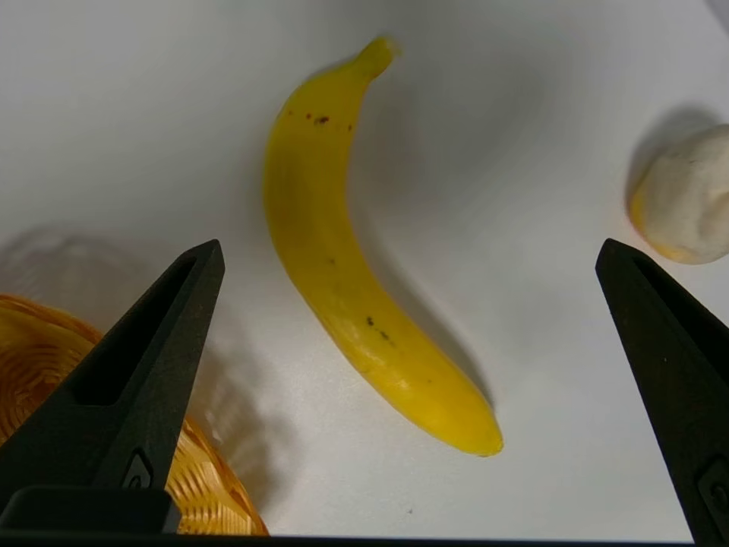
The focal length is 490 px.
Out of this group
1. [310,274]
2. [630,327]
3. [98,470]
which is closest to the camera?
[98,470]

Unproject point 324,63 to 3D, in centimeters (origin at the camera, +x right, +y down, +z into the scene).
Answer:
(-1.9, -9.9, 23.2)

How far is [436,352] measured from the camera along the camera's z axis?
221 millimetres

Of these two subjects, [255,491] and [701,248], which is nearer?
[701,248]

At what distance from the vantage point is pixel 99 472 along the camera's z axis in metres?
0.063

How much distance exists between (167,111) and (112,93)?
0.082 feet

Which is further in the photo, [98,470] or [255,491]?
[255,491]

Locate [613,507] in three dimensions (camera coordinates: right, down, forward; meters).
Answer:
(0.143, 0.134, 0.280)

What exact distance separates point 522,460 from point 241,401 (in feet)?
0.508

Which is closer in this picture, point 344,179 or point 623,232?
point 344,179

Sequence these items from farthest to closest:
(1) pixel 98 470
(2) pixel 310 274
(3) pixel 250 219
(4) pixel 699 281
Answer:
(4) pixel 699 281, (3) pixel 250 219, (2) pixel 310 274, (1) pixel 98 470

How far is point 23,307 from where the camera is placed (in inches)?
7.18

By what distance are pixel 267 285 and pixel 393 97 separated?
0.359 ft

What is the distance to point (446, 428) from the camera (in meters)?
0.224

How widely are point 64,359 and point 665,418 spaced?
0.223m

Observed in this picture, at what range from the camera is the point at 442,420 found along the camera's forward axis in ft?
0.727

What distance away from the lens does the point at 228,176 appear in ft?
0.765

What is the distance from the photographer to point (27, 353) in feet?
0.687

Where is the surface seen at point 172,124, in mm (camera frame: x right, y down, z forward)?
(-89, -69, 227)

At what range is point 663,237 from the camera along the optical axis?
230 mm

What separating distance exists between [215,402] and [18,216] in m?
0.124

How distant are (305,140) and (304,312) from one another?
8.4 cm

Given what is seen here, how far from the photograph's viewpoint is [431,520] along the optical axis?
0.265 meters
